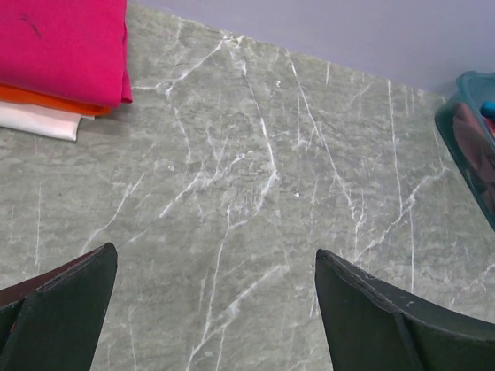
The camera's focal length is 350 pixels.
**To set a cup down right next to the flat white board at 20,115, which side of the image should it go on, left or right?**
left

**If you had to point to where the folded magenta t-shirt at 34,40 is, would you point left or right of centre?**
left

